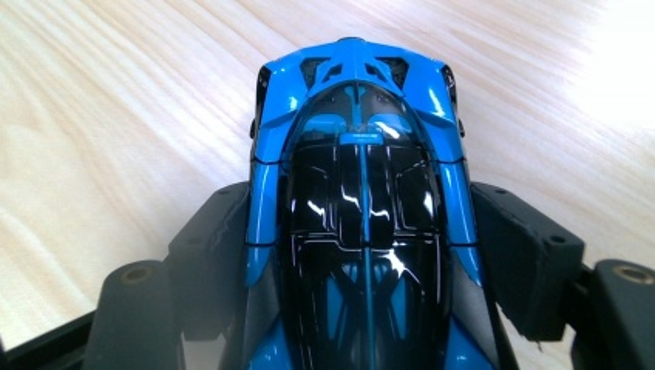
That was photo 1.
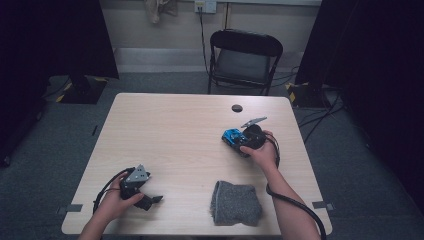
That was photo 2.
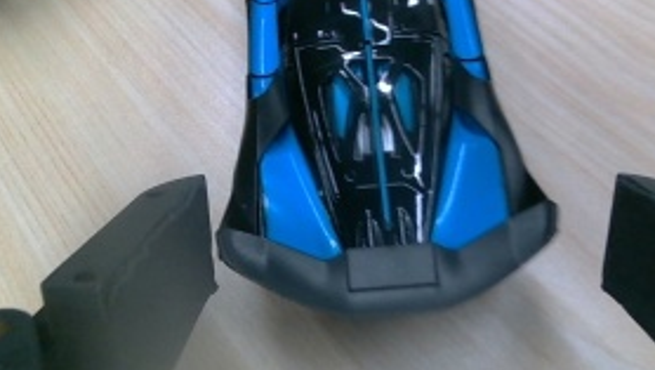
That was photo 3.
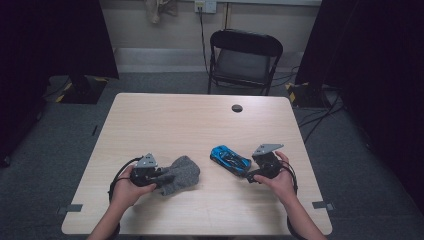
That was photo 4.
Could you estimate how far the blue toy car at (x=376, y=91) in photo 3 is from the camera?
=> 12.0 centimetres.
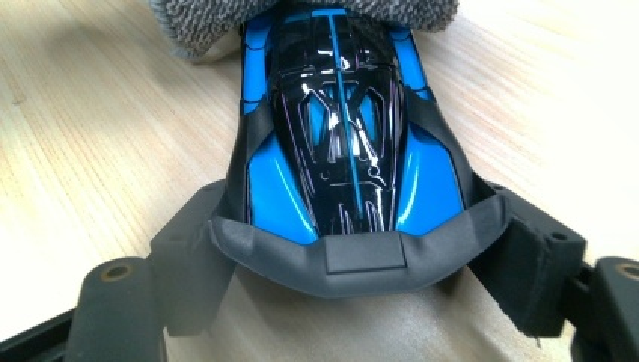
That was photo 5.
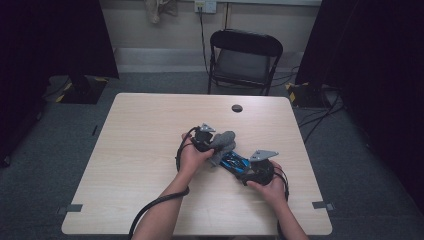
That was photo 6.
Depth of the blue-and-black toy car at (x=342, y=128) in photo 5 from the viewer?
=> 7.9 centimetres.
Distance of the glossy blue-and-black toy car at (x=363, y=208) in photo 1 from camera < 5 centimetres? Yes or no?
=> No.
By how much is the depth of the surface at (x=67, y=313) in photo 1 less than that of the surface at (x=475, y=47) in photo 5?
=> 3.1 centimetres.
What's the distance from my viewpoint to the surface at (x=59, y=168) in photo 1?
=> 14.2 centimetres.
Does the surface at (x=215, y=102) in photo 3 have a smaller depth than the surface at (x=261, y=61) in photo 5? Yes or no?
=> No.
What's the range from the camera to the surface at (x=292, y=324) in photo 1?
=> 7.1 centimetres.
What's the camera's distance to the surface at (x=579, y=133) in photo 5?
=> 12.6 centimetres.
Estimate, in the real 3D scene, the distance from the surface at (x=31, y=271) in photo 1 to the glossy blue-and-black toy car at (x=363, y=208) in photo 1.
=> 13.3 centimetres.
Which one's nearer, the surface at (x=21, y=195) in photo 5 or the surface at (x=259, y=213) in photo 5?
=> The surface at (x=259, y=213) in photo 5.
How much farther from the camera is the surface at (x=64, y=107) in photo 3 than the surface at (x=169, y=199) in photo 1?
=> 2.8 centimetres.
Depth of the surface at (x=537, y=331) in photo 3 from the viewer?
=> 12.2 centimetres.
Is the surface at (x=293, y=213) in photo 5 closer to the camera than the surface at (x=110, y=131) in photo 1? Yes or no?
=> Yes.
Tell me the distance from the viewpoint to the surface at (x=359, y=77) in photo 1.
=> 8.7 centimetres.
